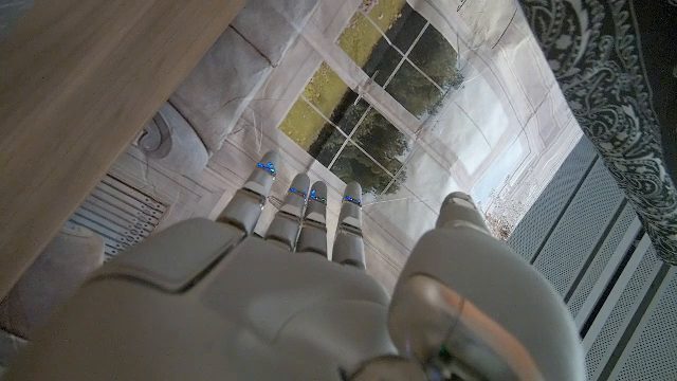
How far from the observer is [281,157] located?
0.464m

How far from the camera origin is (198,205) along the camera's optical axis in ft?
1.464

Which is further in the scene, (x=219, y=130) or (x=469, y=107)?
(x=469, y=107)

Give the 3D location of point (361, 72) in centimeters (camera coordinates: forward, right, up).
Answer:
(48.0, 3.8, 23.8)

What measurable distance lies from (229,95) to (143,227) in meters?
0.267

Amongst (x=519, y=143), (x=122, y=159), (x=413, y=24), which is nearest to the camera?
(x=122, y=159)

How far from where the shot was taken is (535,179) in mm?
674

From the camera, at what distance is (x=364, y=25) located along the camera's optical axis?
0.459 meters

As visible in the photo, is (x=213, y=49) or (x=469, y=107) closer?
(x=213, y=49)

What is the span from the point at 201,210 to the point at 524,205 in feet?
2.738

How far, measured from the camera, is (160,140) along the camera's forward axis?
0.409 meters

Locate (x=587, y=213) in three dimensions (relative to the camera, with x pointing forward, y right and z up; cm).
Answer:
(117.3, 122.0, -6.7)

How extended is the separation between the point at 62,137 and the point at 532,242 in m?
1.653

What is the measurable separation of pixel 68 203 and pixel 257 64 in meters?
0.345

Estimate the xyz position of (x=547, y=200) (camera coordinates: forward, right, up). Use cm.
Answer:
(131.1, 114.0, -0.9)

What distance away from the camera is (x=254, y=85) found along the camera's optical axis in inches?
17.01

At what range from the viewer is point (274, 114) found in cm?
44.8

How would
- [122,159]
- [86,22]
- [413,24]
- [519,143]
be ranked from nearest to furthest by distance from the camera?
[86,22]
[122,159]
[413,24]
[519,143]

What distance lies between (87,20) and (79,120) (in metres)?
0.112

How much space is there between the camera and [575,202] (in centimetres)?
122.9

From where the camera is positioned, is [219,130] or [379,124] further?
[379,124]

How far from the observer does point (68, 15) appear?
177mm

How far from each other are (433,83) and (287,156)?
1.088 feet
